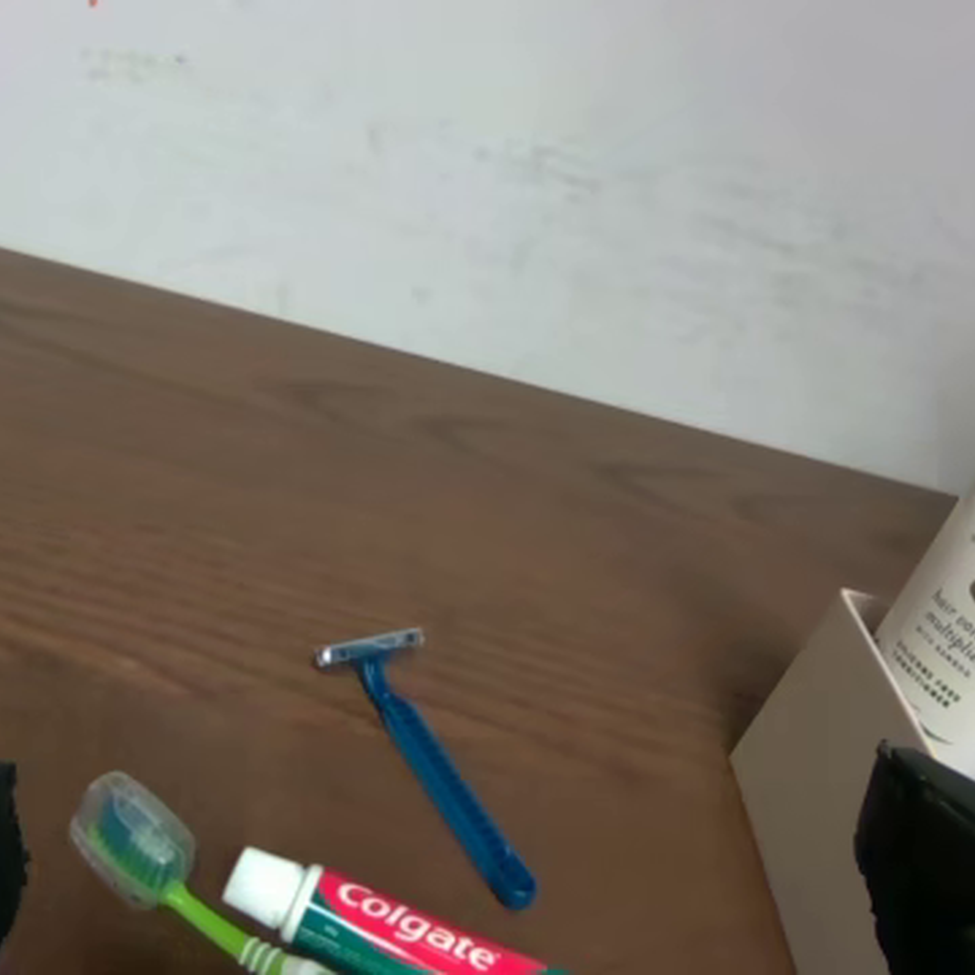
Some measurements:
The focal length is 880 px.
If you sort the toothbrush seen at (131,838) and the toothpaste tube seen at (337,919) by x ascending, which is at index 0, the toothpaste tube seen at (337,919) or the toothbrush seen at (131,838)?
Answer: the toothbrush
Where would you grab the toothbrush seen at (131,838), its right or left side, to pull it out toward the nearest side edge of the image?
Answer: left
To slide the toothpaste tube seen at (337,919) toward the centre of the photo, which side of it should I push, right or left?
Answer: left
